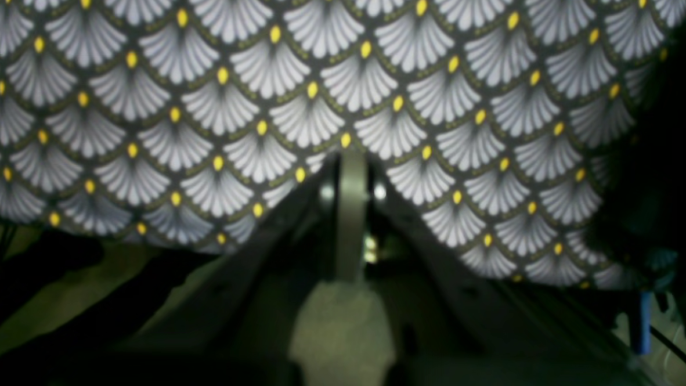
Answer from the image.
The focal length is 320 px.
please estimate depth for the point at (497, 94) 14.0 centimeters.
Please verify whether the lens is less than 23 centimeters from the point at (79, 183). Yes.
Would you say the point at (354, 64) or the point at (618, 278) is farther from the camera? The point at (618, 278).
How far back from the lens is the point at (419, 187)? 15.2 centimeters.
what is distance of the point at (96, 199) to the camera 15.0 centimeters.
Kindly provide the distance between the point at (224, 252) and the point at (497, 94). 15.0 centimeters.
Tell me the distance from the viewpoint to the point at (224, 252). 16.0 centimeters.
